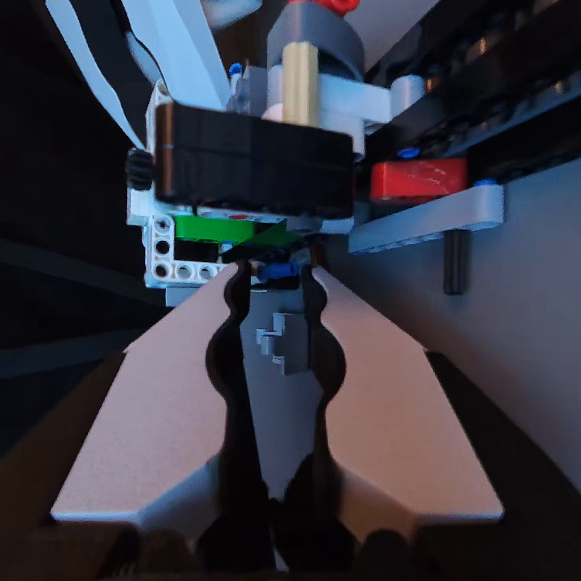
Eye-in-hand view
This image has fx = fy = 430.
Could you estimate how far pixel [372, 172] is from the camera?
4.1 inches
I need to know which is nearer the camera, pixel [37, 441] or pixel [56, 60].
pixel [37, 441]
Give me the difference in range between pixel [24, 320] and pixel [210, 296], the first being farther.
5.5 inches
Tell me how far into the scene pixel [397, 480] sits, measured from the camera.
2.6 inches
I'd like to know the distance between pixel [37, 441] and pixel [380, 223].
3.8 inches
In the actual world, pixel [210, 296] is how far from pixel [56, 60]?
11.6 inches
How far from the camera would you say pixel [380, 223] is?
4.8 inches
Length of the straight line joining pixel [24, 320] and pixel [397, 480]?
10.1 inches
